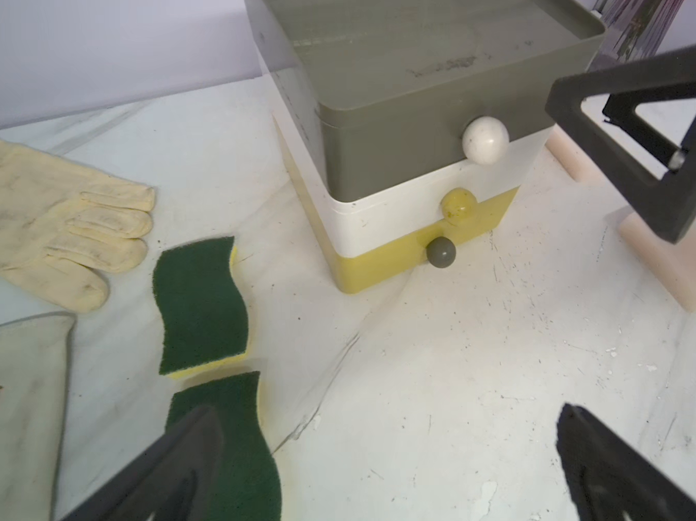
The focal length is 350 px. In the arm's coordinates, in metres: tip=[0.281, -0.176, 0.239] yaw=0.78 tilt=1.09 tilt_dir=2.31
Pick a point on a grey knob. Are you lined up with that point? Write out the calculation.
Grey knob: at (440, 249)
Where the gripper would land, going straight down: (370, 469)
Error right in the picture ≈ 0.059 m
Error up in the picture ≈ 0.162 m
Picture right, in the arm's axes = (cos(yaw), sin(yaw)) = (cos(0.78), sin(0.78)) = (0.711, 0.703)
Picture up, in the arm's axes = (-sin(yaw), cos(yaw)) = (-0.703, 0.711)
Move = error right × picture right + error up × picture up = 0.059 × (0.711, 0.703) + 0.162 × (-0.703, 0.711) = (-0.072, 0.157) m
New position = tip + move = (0.281, -0.176) + (-0.072, 0.157) = (0.209, -0.019) m
Length of the move = √((-0.072)² + 0.157²) = 0.173 m
Lined up (within 0.02 m)? 0.173 ≥ 0.02, so no
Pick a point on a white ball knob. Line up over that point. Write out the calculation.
White ball knob: at (485, 135)
Where the gripper would land, going straight down: (370, 469)
Error right in the picture ≈ 0.059 m
Error up in the picture ≈ 0.153 m
Picture right, in the arm's axes = (cos(yaw), sin(yaw)) = (cos(0.78), sin(0.78)) = (0.711, 0.703)
Picture up, in the arm's axes = (-sin(yaw), cos(yaw)) = (-0.703, 0.711)
Move = error right × picture right + error up × picture up = 0.059 × (0.711, 0.703) + 0.153 × (-0.703, 0.711) = (-0.066, 0.150) m
New position = tip + move = (0.281, -0.176) + (-0.066, 0.150) = (0.215, -0.026) m
Length of the move = √((-0.066)² + 0.150²) = 0.164 m
Lined up already (within 0.02 m)? 0.164 ≥ 0.02, so no
